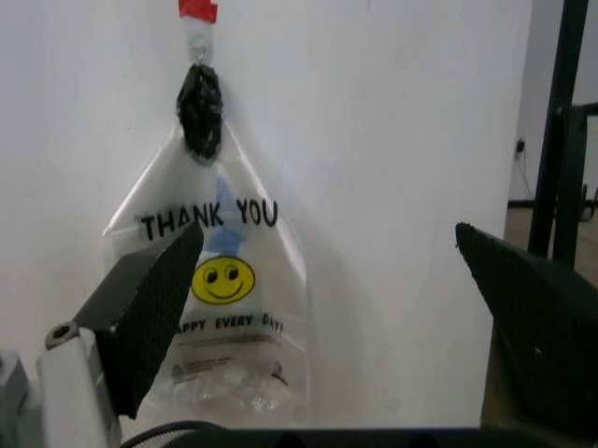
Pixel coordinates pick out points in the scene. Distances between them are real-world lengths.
> How far is the spot at pixel x=393, y=136 away from the spot at pixel x=334, y=65?
12.8 centimeters
> Checking: how far is the spot at pixel x=248, y=230 from my camera right now?
48.1 centimeters
> Depth estimate for the spot at pixel x=251, y=132, please.
49.6 centimeters
> What's the z-distance of the spot at pixel x=231, y=223 from the camera?
48.8 centimeters
> What distance separates the spot at pixel x=268, y=385 from the camera?
53.0 centimeters
> How far apart, point to point, are the spot at pixel x=330, y=40 and the spot at pixel x=268, y=385?
44.1 centimeters
> How far off is the spot at pixel x=393, y=136 from whoever took this picture?
49.5 centimeters
